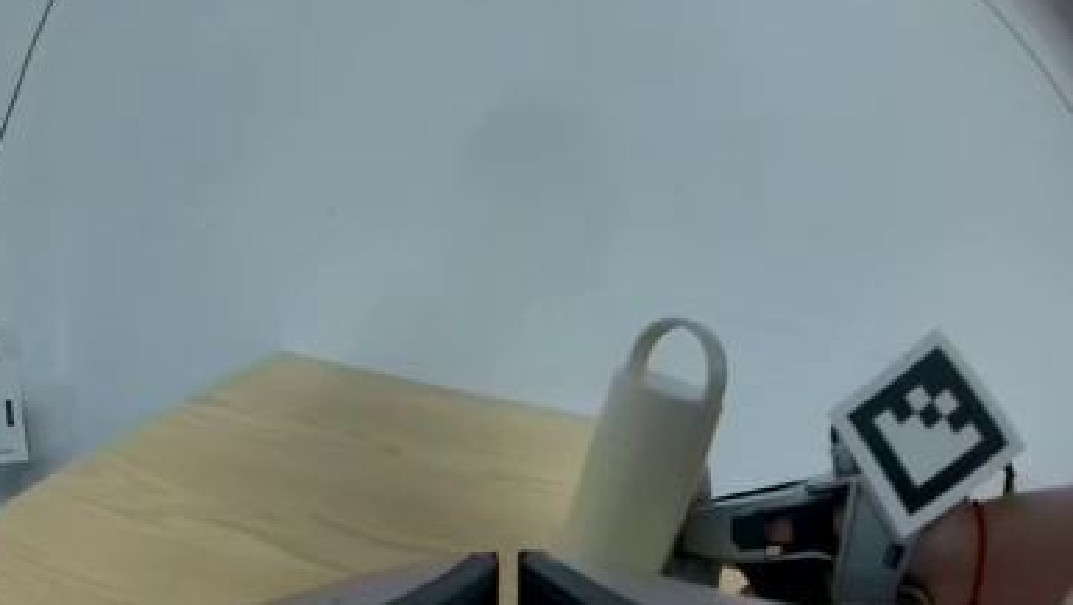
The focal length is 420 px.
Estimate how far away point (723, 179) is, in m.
0.645
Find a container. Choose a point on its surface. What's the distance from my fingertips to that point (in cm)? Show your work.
Where the fingertips would meet: pixel (531, 530), depth: about 11.0 cm
Container: pixel (650, 466), depth: about 18.4 cm
Ahead = object depth - fingertip depth = 18.4 - 11.0 = 7.4 cm
Right of the fingertips: about 6.1 cm
Down from the fingertips: about 0.7 cm
Distance = sqrt(ahead^2 + right^2 + down^2) = sqrt(7.4^2 + 6.1^2 + 0.7^2) = 9.6 cm
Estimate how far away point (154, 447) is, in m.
0.317
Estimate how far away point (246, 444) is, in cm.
37.2
